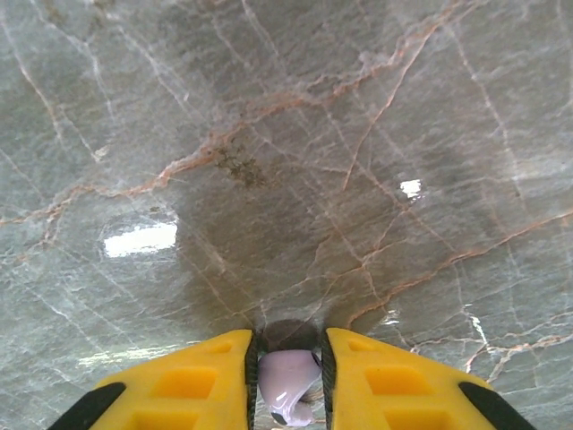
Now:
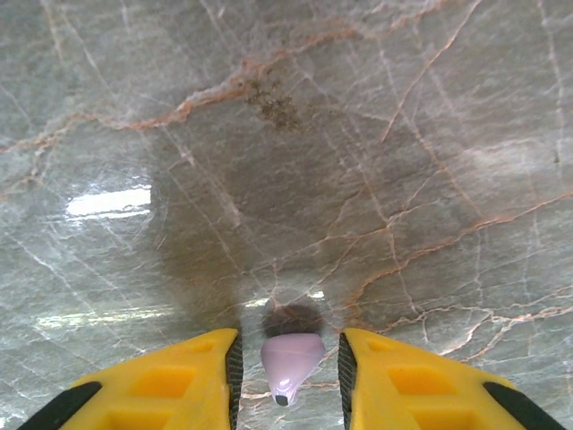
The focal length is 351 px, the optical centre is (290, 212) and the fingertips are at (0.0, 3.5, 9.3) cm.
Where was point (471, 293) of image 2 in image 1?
[460, 324]
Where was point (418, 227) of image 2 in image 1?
[393, 264]
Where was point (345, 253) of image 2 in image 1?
[326, 292]
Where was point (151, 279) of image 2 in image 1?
[153, 323]
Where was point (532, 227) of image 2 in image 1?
[508, 257]
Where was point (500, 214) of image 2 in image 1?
[473, 247]
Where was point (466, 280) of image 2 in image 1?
[452, 312]
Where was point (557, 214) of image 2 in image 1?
[531, 244]
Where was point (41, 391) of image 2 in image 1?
out of view
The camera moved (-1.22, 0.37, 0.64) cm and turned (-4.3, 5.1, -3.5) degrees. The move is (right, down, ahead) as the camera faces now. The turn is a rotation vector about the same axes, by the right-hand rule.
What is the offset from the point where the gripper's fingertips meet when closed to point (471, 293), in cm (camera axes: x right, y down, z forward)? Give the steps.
In image 1: (460, 324)
Lens distortion: small
Without the rotation = (460, 324) rotated by (4.3, -5.1, 3.5) degrees = (414, 301)
Shift in x = 414 - 471 = -57 px
Pixels from centre = 414 - 290 = 124 px
Depth = (focal length · move right - pixels from centre · move ahead) / shift = (351 · (-1.22) - 124 · 0.64) / (-57) = (-428.22 - 79.36) / (-57) = -507.58 / (-57) = 8.9 cm
Right of the camera = (x - centre x) · depth / focal length = (471 - 290) · 8.9 / 351 = 4.6 cm
Down from the camera = (y - centre y) · depth / focal length = (293 - 212) · 8.9 / 351 = 2.1 cm
From the fingertips = (right, down, depth) - fingertips = (4.6, 2.1, 8.9) - (0.0, 3.5, 9.3) = (4.6, -1.4, -0.4) cm
Between the fingers? maybe
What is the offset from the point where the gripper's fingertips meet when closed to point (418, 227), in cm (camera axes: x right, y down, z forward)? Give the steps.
In image 1: (393, 264)
Lens distortion: small
Without the rotation = (393, 264) rotated by (4.3, -5.1, 3.5) degrees = (357, 242)
Shift in x = 357 - 418 = -61 px
Pixels from centre = 357 - 290 = 67 px
Depth = (focal length · move right - pixels from centre · move ahead) / shift = (351 · (-1.22) - 67 · 0.64) / (-61) = (-428.22 - 42.88) / (-61) = -471.1 / (-61) = 7.7 cm
Right of the camera = (x - centre x) · depth / focal length = (418 - 290) · 7.7 / 351 = 2.8 cm
Down from the camera = (y - centre y) · depth / focal length = (227 - 212) · 7.7 / 351 = 0.3 cm
From the fingertips = (right, down, depth) - fingertips = (2.8, 0.3, 7.7) - (0.0, 3.5, 9.3) = (2.8, -3.2, -1.6) cm
Between the fingers? no
